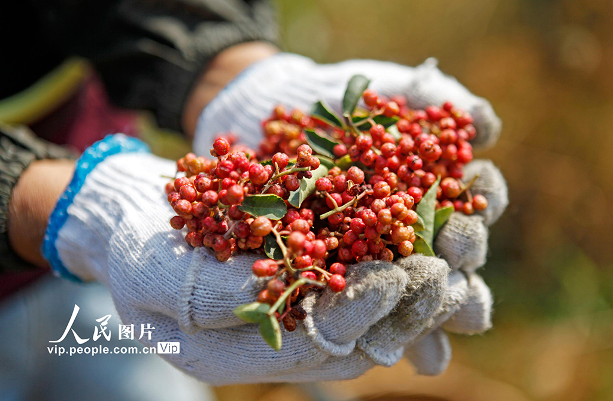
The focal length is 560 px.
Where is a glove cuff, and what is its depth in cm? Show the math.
Position in the image: (74, 190)
Opposite edges: (49, 264), (113, 134)
Size in the image = √((113 − 49)² + (264 − 134)²) = 145 px
Real size ≈ 7.1 cm
Depth = focal length × real size / size in the image = 560 × 7.1 / 145 = 27.4 cm
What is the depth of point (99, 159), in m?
0.279
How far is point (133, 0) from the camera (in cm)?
35.3
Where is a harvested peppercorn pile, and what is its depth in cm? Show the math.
Position in the image: (328, 196)
Opposite edges: (188, 242), (475, 134)
Size in the image = √((475 − 188)² + (242 − 134)²) = 307 px
Real size ≈ 12.5 cm
Depth = focal length × real size / size in the image = 560 × 12.5 / 307 = 22.8 cm
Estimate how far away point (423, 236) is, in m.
0.240
